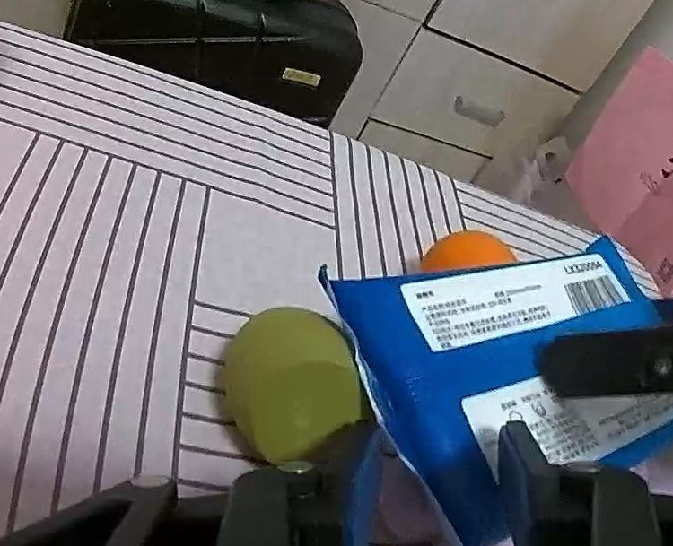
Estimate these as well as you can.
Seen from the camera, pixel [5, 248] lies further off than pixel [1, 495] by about 51mm.
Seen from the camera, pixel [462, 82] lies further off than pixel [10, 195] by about 866mm.
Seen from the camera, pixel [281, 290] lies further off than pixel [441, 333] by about 55mm.
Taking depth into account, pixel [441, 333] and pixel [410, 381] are 20mm apart.
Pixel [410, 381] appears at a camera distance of 169mm.
